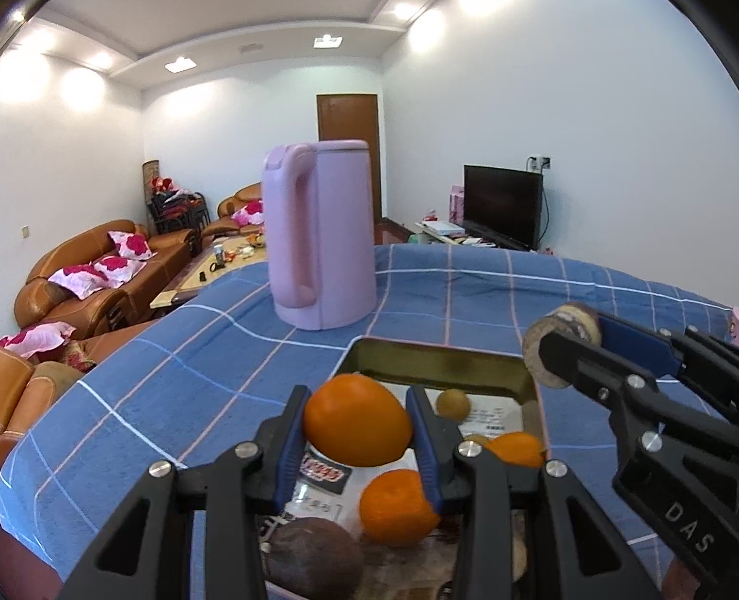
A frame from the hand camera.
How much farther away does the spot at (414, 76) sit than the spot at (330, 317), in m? 2.3 meters
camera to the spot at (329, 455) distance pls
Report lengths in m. 0.1 meters
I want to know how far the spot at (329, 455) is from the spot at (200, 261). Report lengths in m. 2.1 meters
